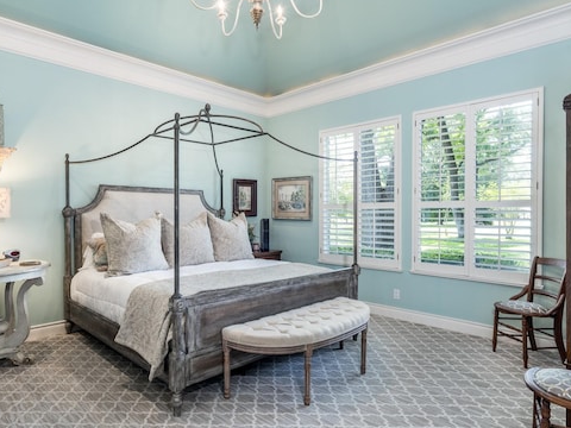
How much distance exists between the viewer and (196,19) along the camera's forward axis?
4.28 m

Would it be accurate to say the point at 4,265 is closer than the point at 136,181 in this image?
Yes

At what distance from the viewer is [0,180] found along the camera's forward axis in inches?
135

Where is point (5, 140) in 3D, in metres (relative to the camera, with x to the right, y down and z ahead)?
(-2.71, -0.71, 3.44)

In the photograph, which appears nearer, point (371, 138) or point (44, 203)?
point (44, 203)

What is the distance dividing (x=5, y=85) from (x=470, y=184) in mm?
4748

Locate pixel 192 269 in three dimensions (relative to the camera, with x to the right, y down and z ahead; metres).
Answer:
(-0.95, 0.56, 3.66)

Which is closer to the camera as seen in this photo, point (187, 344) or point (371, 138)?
point (187, 344)

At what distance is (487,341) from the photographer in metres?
3.80

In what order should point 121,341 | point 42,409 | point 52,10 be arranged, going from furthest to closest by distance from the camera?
point 52,10
point 121,341
point 42,409

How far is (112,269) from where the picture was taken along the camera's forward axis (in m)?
3.33

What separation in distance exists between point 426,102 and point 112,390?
167 inches

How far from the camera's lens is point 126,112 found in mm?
4377

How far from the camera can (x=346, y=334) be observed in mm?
2824

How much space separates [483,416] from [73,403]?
2.71 metres

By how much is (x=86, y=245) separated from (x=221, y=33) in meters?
3.02

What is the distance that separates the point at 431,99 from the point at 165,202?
3.39m

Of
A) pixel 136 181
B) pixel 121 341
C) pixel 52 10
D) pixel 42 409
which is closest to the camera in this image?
pixel 42 409

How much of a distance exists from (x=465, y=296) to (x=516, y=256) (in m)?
0.65

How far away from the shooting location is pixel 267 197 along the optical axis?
19.9 ft

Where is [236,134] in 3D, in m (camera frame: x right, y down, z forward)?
(-0.77, -1.21, 5.68)

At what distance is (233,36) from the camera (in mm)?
4755

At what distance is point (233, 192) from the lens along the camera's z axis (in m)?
5.58
